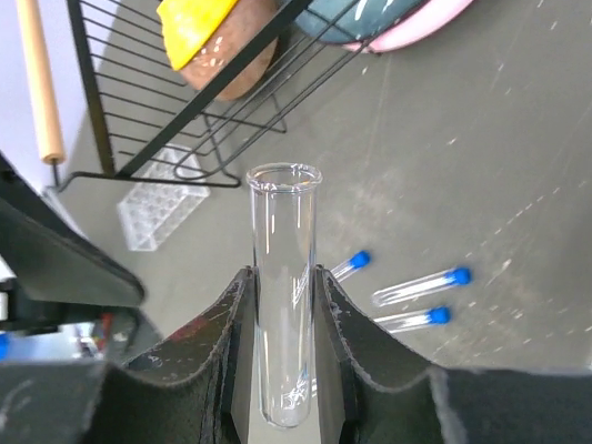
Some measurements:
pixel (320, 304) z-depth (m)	0.110
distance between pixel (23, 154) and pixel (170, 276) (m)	0.415
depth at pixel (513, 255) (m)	0.317
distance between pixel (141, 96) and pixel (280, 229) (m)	0.589
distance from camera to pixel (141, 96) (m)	0.643
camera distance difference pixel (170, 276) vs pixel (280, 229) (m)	0.440
